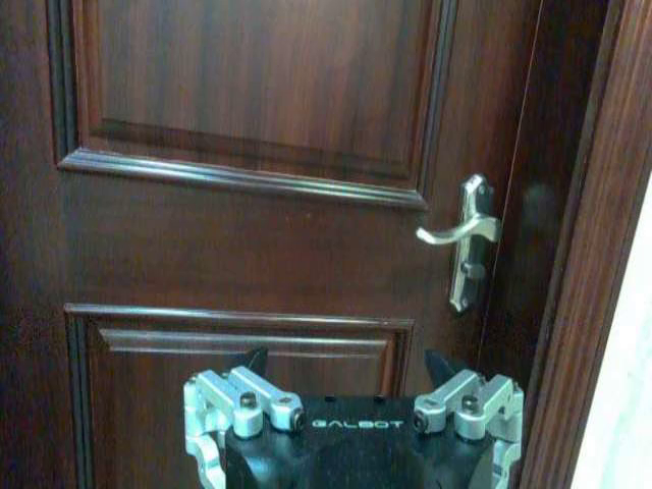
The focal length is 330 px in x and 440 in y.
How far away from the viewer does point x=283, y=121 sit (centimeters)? 41.2 cm
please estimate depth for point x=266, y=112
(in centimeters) 40.7 cm
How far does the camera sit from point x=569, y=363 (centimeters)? 40.9 cm
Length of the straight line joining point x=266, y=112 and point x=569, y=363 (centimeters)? 44.1 cm
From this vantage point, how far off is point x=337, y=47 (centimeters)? 40.7 cm
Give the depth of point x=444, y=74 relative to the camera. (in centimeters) 43.5 cm
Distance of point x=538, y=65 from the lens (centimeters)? 43.1 cm
